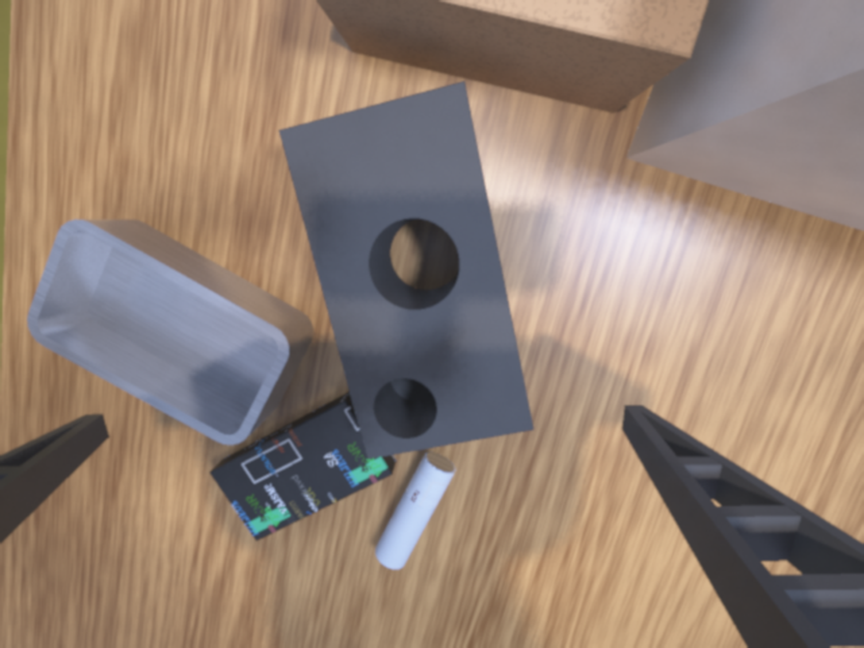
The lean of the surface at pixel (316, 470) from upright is 90°.
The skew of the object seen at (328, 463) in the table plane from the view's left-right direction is 30°.
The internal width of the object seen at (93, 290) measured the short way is 56 millimetres.
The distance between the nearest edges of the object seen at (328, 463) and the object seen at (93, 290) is 10 millimetres.
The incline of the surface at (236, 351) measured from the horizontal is 0°.
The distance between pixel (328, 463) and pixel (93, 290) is 154 millimetres.
